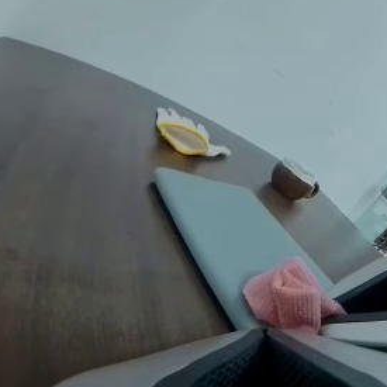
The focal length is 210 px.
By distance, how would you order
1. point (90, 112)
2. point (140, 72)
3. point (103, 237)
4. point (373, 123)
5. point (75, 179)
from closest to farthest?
point (103, 237) < point (75, 179) < point (90, 112) < point (140, 72) < point (373, 123)

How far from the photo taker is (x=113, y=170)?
0.22m

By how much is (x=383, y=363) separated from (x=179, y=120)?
48.1 cm

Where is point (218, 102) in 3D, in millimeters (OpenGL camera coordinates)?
(69, 293, -673)

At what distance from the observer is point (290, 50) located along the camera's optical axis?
603 millimetres

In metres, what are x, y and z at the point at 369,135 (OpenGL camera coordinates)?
(0.918, 0.361, -0.895)

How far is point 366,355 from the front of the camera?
0.05m

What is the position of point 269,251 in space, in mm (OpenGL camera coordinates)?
(75, -58, -199)

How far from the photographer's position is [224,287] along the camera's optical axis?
0.14m

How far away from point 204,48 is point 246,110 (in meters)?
0.24

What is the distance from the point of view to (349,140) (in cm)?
88.4

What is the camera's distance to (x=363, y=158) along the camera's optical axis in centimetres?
98.2

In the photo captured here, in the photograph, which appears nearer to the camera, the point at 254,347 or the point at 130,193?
the point at 254,347

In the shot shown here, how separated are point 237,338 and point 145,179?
0.18 m

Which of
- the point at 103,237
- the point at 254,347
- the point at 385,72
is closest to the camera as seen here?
the point at 254,347

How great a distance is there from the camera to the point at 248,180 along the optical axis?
39.1 cm

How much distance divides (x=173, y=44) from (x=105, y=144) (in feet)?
1.50

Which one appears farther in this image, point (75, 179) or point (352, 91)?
point (352, 91)

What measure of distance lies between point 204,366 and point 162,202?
0.16 metres

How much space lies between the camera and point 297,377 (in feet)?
0.19

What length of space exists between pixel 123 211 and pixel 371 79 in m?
1.11

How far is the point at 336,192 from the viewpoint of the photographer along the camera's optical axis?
1.09 m

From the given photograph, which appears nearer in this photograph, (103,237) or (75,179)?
(103,237)
